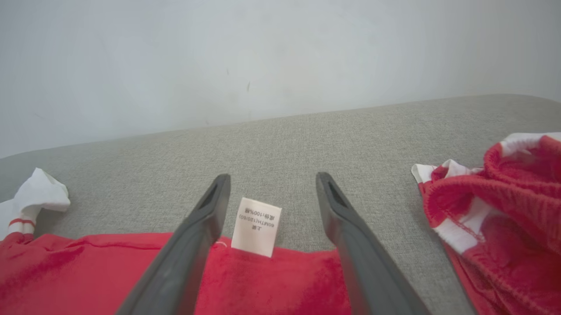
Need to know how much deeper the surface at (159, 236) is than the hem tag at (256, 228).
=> 23 mm
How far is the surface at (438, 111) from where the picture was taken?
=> 246 mm
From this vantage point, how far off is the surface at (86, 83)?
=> 426 mm
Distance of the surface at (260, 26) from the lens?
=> 333 mm
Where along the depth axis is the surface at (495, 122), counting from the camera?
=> 213 mm
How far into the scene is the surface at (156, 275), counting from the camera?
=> 59 mm
